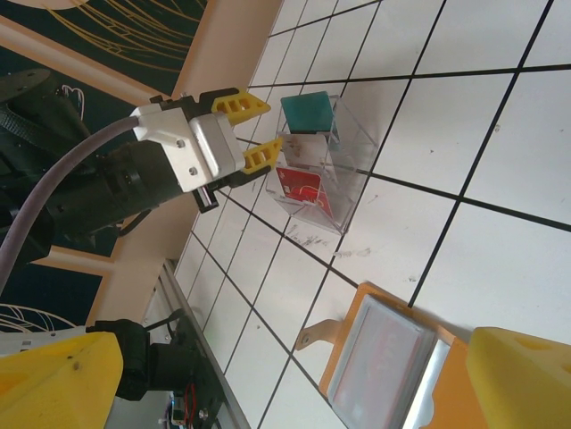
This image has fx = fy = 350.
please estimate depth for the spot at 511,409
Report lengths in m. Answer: Looks like 0.076 metres.
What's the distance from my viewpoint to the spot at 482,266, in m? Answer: I'd estimate 0.233 metres.
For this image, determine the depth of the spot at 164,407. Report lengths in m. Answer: That's 0.560 metres.
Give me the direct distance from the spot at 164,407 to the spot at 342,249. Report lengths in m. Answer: Roughly 0.427 metres.
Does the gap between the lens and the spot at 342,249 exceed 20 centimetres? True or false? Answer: true
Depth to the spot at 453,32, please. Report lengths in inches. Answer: Depth: 12.1 inches.
